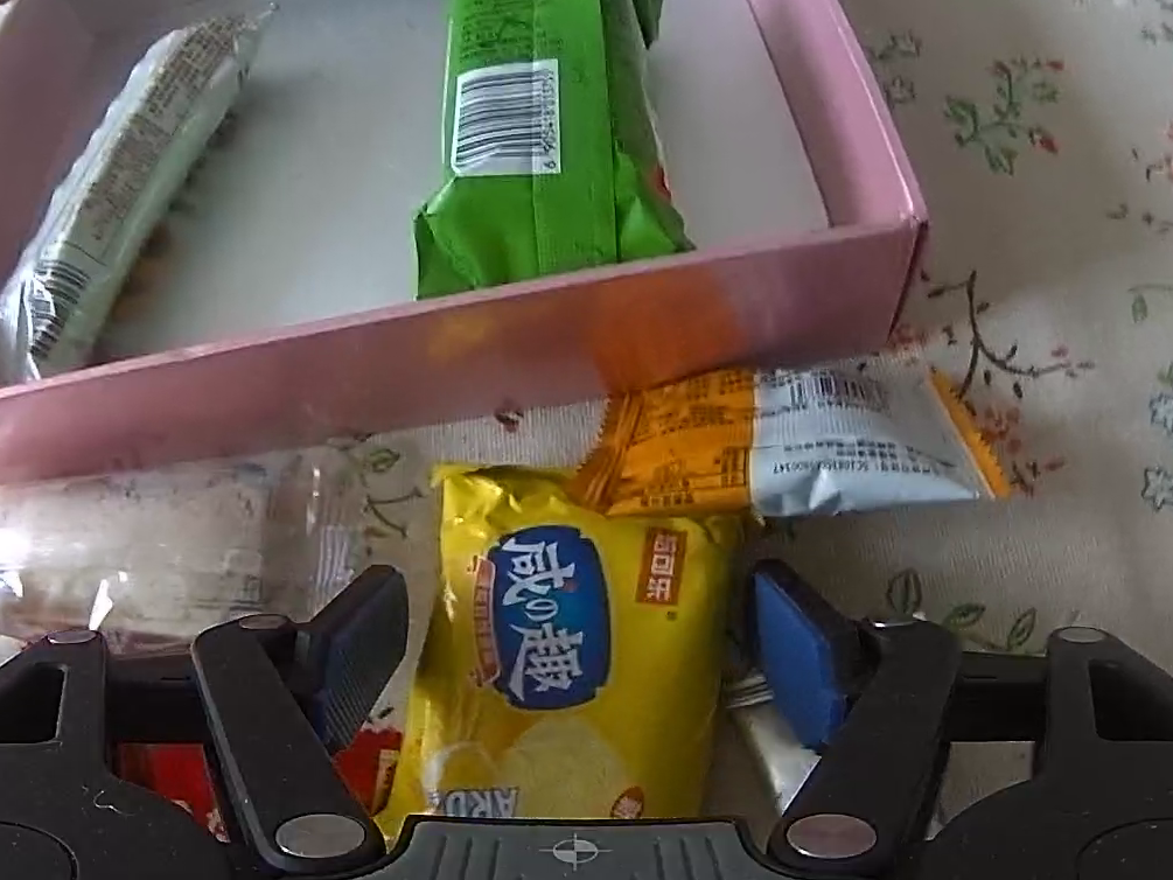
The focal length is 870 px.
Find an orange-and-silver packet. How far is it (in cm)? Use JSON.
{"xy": [811, 442], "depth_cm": 15.4}
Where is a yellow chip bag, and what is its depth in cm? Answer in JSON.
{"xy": [578, 652], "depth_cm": 11.7}
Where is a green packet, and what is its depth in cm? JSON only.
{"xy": [543, 116], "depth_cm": 16.5}
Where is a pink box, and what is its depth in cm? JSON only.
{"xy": [403, 384], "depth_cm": 17.0}
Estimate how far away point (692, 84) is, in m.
0.225
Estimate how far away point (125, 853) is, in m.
0.050
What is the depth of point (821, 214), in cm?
19.8
